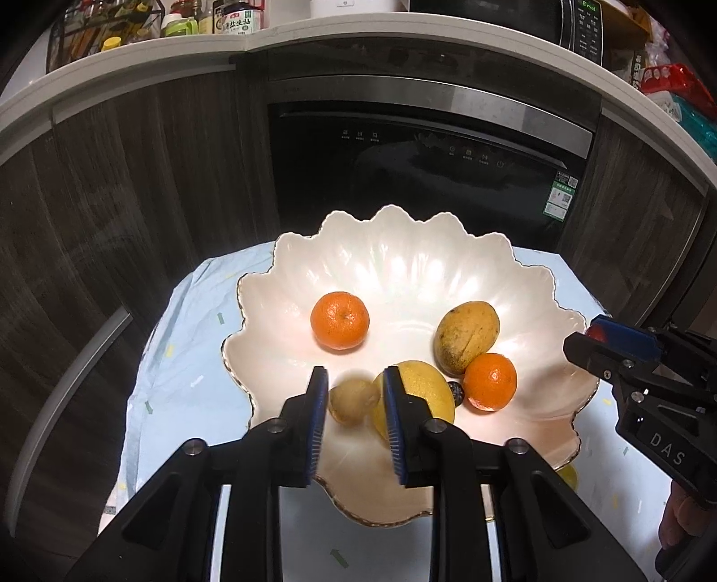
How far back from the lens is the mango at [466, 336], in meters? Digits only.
0.205
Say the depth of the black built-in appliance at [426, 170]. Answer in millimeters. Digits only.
422
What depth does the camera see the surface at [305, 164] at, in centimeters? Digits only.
49.7
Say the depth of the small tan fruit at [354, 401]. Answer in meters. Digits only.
0.175
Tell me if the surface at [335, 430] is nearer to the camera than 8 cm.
No.
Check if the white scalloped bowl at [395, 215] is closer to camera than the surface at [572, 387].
No.
